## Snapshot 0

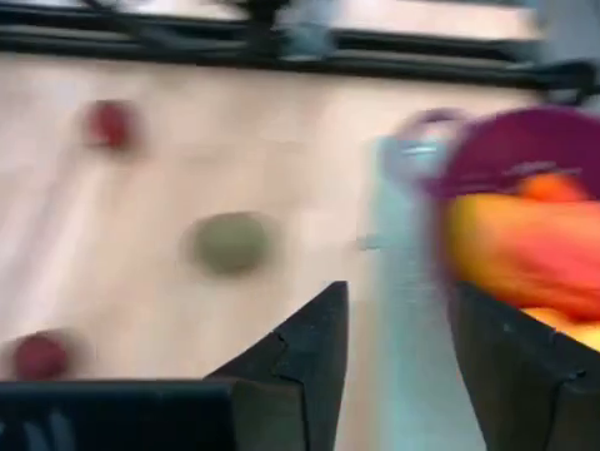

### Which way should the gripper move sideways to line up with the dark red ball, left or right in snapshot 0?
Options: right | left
left

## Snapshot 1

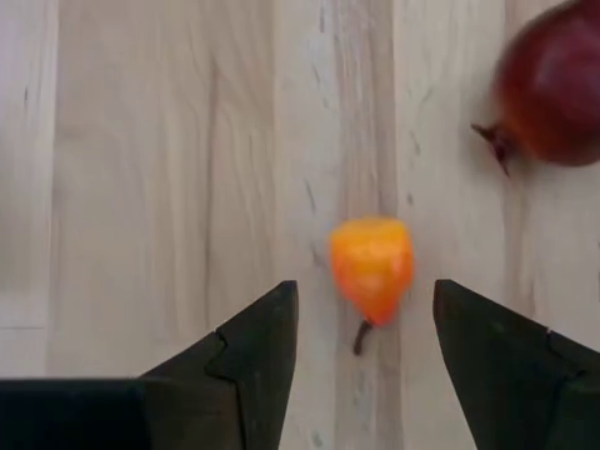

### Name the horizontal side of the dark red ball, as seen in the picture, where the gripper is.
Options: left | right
left

